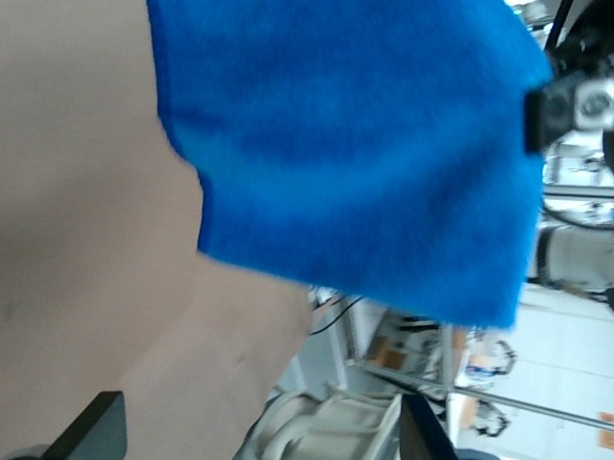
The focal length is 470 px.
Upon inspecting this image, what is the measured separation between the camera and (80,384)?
0.559m

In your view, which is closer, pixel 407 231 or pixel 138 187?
pixel 407 231

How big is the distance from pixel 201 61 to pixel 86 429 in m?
0.122

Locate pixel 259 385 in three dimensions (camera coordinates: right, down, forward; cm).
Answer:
(-9.5, 31.4, 93.2)

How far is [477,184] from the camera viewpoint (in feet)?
0.547

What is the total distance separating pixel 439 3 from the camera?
151mm

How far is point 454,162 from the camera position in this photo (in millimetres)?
166

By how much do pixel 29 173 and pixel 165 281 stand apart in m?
0.246

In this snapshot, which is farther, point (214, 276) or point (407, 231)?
point (214, 276)

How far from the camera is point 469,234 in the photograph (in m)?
0.171

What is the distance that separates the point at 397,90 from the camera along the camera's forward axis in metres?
0.160

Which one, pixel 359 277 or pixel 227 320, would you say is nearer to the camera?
pixel 359 277

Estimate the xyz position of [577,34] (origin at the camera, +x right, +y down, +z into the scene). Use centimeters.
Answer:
(14.5, -10.5, 25.9)

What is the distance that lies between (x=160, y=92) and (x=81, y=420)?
4.39 inches

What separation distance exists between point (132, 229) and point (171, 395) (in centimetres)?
27.3

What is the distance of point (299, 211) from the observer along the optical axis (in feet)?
0.588

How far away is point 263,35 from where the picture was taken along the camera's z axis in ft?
0.524

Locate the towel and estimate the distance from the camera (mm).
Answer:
(350, 132), 166 mm
